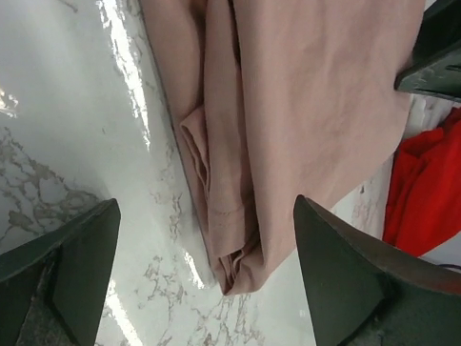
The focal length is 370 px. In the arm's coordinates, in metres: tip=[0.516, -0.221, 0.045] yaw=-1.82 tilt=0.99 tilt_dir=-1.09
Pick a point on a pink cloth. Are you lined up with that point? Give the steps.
Pink cloth: at (282, 29)
Spot straight below the gripper: (151, 186)
Gap right in the image ~ 0.045 m
Gap up in the image ~ 0.068 m
Image right, in the arm's axes = (cos(yaw), sin(yaw)) = (cos(-1.82), sin(-1.82)) = (-0.247, -0.969)
Image up, in the arm's axes = (-sin(yaw), cos(yaw)) = (0.969, -0.247)
Move = gap right * image right + gap up * image up = 0.045 * (-0.247, -0.969) + 0.068 * (0.969, -0.247) = (0.055, -0.060) m
Goal = tip + move = (0.516, -0.221) + (0.055, -0.060) = (0.571, -0.281) m
Distance to move = sqrt(0.055**2 + (-0.060)**2) = 0.081 m
Lined up (within 0.02 m)? 0.081 >= 0.02, so no
